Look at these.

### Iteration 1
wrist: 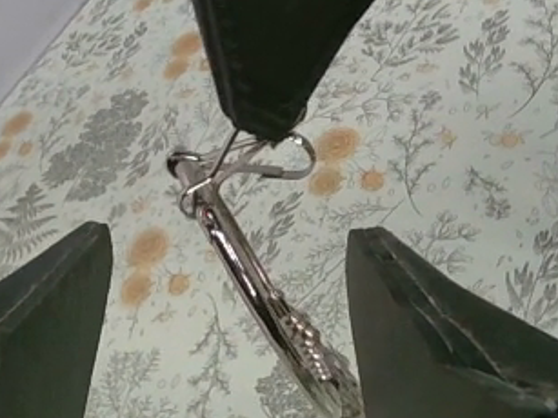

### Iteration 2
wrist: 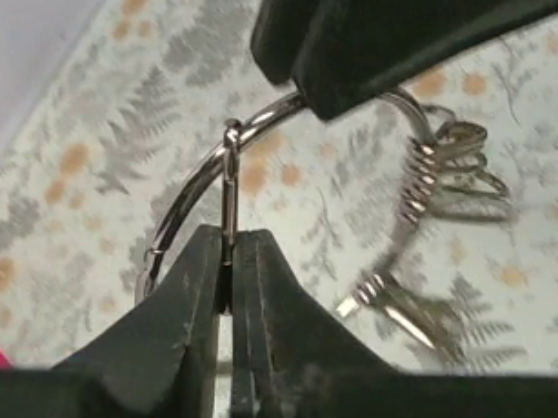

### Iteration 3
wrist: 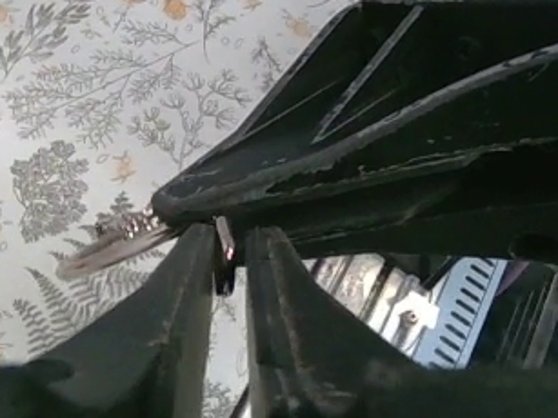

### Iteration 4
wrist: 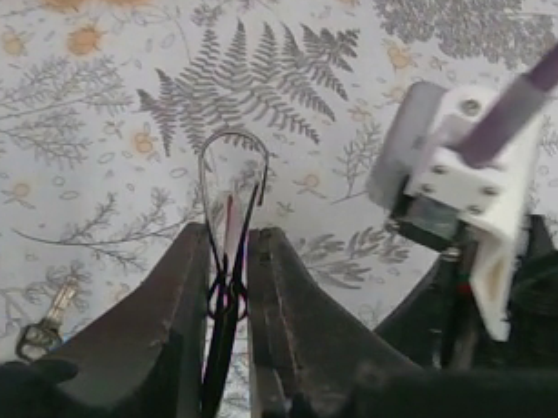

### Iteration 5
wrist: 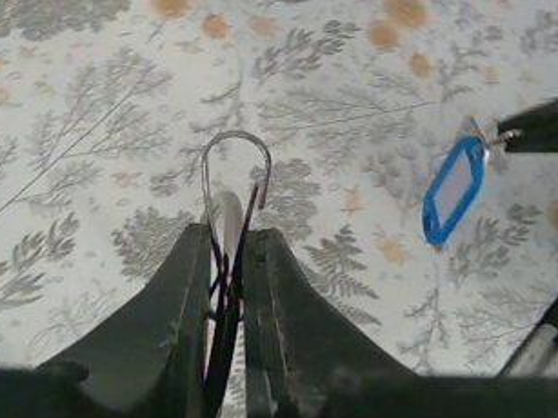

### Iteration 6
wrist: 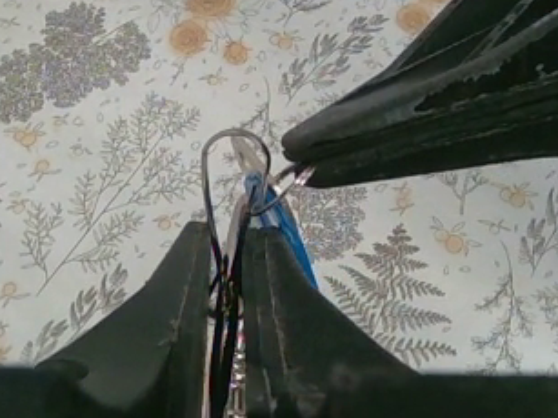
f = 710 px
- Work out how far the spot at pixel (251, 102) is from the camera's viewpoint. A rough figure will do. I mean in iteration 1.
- 149 mm
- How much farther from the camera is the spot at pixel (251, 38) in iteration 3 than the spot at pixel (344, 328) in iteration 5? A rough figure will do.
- 473 mm
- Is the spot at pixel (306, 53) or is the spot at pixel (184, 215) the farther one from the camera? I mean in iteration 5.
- the spot at pixel (306, 53)
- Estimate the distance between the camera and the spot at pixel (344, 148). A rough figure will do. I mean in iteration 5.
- 522 mm
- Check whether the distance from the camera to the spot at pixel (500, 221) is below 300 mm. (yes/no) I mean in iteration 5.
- no
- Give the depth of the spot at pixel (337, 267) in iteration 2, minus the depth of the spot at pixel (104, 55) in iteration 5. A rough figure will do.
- 92 mm
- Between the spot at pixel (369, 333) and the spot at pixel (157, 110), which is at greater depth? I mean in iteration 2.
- the spot at pixel (157, 110)
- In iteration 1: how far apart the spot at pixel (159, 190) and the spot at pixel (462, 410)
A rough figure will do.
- 577 mm
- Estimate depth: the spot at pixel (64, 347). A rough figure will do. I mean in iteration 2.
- 666 mm
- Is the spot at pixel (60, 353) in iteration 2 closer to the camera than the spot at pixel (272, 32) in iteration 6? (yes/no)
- no
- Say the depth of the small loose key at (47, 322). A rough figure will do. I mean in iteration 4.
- 396 mm
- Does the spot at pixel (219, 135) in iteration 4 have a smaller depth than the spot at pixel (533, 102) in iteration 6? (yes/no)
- no
